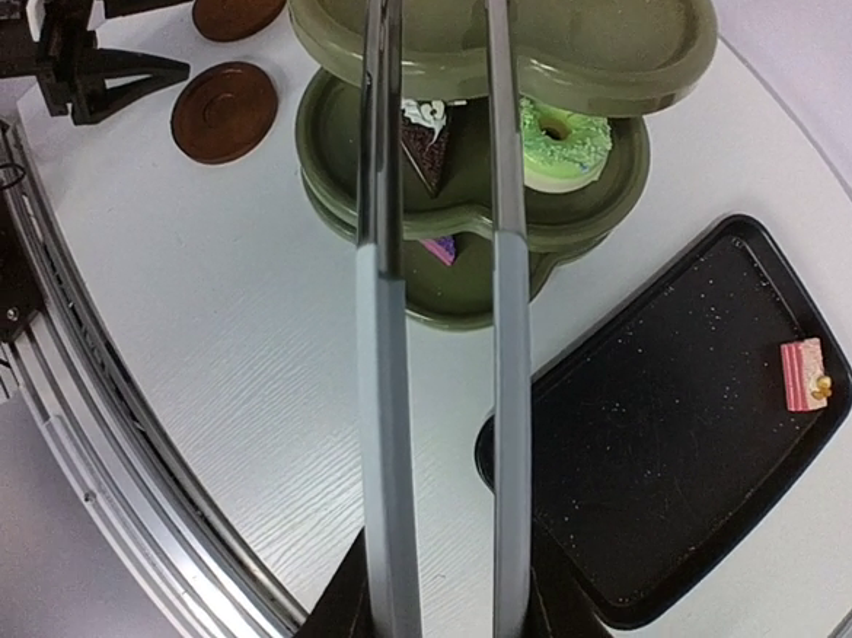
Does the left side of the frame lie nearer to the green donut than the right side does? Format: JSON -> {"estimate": "no"}
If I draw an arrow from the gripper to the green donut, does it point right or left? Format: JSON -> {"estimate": "right"}
